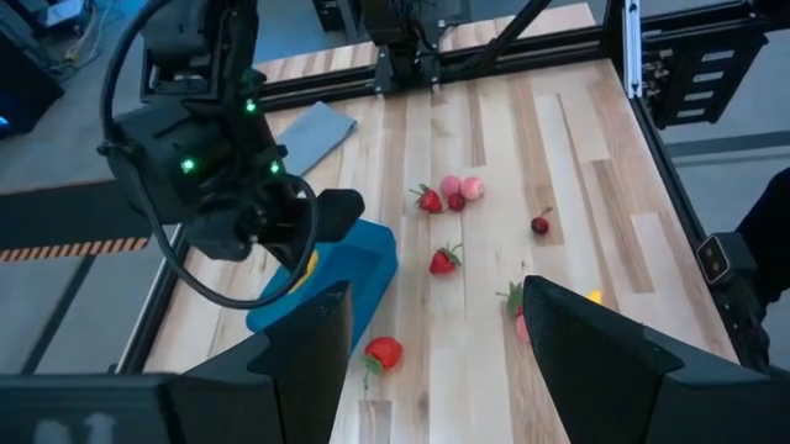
The strawberry at pixel (x=446, y=260): nearer than 80 cm to the end effector's fingertips? Answer in JSON.
Answer: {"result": true}
